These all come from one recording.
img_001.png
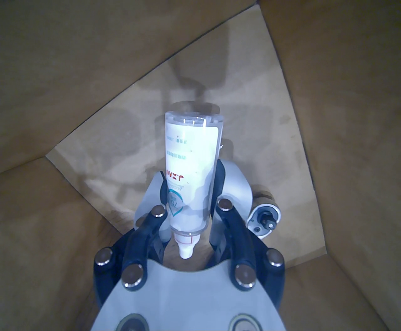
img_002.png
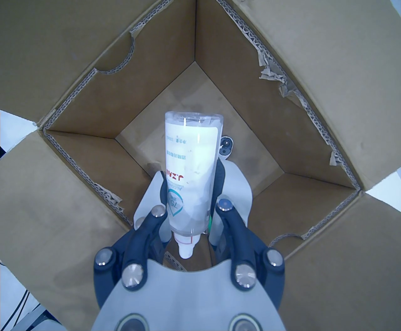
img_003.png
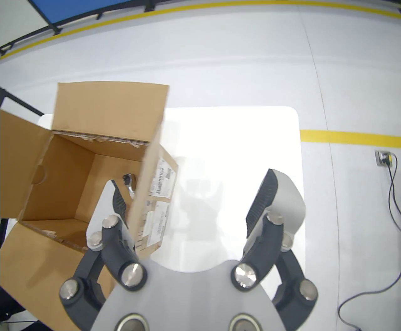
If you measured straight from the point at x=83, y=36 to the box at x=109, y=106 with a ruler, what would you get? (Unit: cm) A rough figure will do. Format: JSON {"result_cm": 242}
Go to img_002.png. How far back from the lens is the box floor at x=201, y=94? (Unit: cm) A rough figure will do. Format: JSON {"result_cm": 30}
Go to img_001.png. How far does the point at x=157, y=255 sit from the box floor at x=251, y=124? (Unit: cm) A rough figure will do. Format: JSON {"result_cm": 12}
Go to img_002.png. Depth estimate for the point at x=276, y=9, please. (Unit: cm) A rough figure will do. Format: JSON {"result_cm": 13}
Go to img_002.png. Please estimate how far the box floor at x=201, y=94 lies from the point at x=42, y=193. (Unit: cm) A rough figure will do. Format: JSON {"result_cm": 28}
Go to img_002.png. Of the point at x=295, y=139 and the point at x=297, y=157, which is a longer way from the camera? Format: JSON {"result": "point at x=297, y=157"}
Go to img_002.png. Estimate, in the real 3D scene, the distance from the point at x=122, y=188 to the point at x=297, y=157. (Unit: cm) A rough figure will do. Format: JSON {"result_cm": 27}
